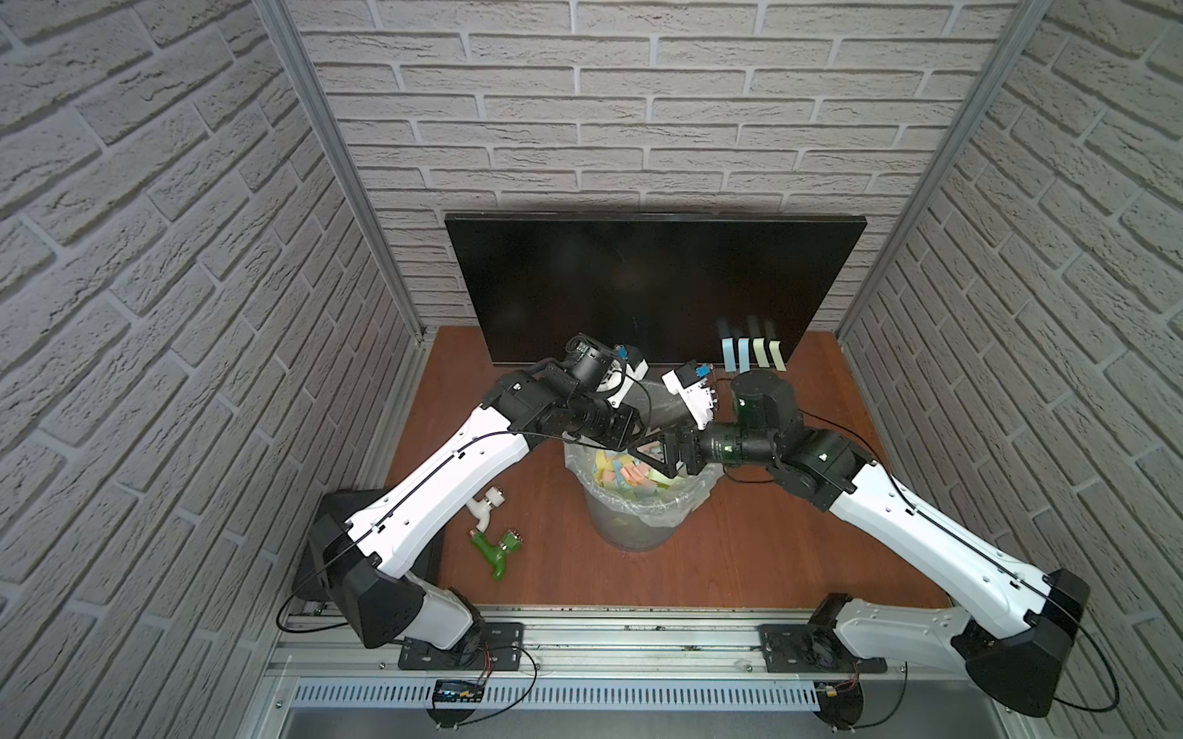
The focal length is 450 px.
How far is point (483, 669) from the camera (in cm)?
72.9
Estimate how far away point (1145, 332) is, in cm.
55.4
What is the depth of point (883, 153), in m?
0.892
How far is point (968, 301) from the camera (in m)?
0.833
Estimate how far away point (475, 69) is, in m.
0.780
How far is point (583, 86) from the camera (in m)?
0.800
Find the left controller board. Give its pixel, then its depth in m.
(444, 690), 0.734 m
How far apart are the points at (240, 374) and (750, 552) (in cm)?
91.3
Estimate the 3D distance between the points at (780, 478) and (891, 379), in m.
0.719
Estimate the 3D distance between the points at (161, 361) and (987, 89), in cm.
131.8
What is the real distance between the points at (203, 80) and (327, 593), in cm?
67.4
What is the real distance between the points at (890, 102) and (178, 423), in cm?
122.8
